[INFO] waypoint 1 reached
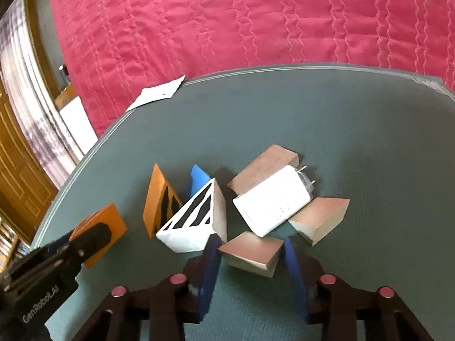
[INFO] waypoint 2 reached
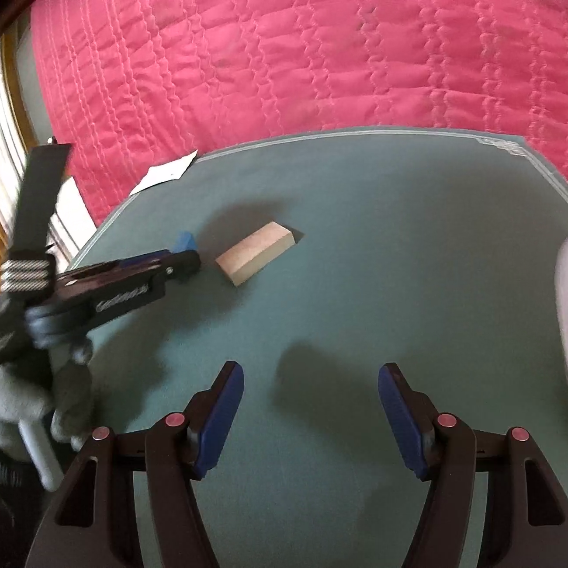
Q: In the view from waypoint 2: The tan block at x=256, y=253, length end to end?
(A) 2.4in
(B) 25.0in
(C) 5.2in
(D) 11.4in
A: (A) 2.4in
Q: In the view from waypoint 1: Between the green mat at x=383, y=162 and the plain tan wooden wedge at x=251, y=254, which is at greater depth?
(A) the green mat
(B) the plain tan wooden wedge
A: (A) the green mat
